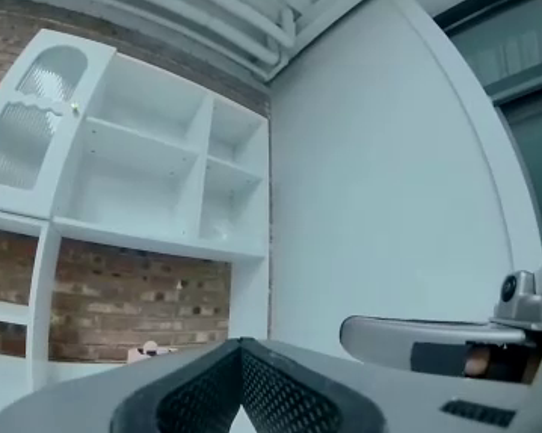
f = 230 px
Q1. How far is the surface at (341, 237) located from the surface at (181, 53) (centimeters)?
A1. 144.8cm.

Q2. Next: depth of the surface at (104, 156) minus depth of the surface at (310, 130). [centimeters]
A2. -60.8cm.

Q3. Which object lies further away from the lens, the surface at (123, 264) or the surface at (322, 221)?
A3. The surface at (322, 221).

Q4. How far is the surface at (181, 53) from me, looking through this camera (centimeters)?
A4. 123.1cm.

